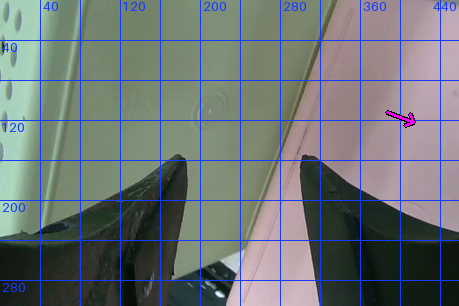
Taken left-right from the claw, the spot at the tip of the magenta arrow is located 10.1 centimetres right.
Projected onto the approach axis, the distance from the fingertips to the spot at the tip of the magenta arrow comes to 5.0 centimetres.
